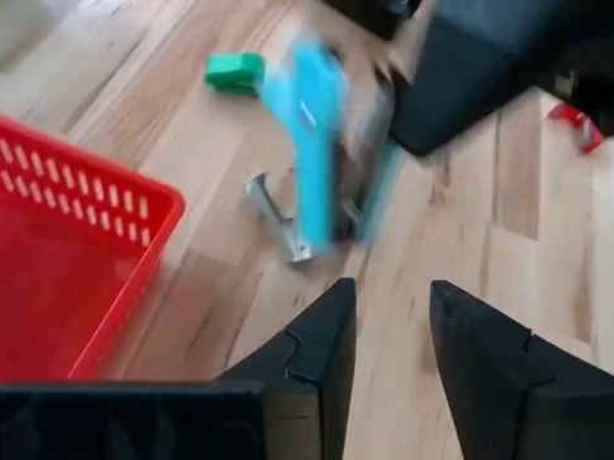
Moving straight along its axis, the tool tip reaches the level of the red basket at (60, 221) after one hundred eight millimetres.
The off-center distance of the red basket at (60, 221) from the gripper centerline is one hundred sixty-seven millimetres left.
